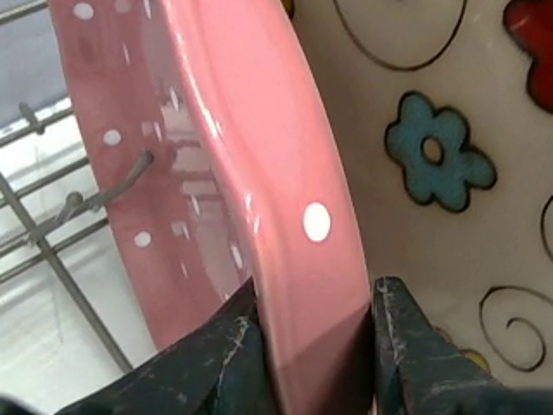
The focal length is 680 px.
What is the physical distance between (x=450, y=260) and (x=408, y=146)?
0.037 metres

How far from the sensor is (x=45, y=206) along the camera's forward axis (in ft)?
1.052

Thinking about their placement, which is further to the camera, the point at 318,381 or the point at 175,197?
the point at 175,197

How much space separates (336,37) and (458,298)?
87 millimetres

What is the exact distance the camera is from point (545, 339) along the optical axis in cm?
18.1

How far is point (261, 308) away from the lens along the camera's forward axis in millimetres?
111

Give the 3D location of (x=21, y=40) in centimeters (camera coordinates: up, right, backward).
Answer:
(7.2, -10.9, -30.7)

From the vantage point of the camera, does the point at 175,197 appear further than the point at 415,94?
Yes

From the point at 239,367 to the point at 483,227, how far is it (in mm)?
111

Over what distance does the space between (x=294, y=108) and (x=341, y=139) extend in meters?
0.098

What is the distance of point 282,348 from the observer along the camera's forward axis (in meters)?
0.112

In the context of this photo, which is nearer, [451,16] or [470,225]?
[451,16]

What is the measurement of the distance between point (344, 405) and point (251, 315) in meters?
0.028

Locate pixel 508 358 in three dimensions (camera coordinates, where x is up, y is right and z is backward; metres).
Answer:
(-0.046, 0.070, -0.198)

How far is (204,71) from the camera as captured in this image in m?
0.112

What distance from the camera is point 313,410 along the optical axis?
0.120m

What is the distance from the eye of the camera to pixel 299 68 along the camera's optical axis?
0.123 metres

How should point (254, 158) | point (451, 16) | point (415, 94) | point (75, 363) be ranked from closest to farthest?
point (254, 158), point (451, 16), point (415, 94), point (75, 363)

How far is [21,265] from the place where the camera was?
0.303 m

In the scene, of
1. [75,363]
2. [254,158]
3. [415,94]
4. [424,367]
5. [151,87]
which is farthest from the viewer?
[75,363]

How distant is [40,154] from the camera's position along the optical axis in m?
0.330

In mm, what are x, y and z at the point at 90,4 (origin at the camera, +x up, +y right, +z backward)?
(58, -53, -202)

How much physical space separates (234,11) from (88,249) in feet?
0.711
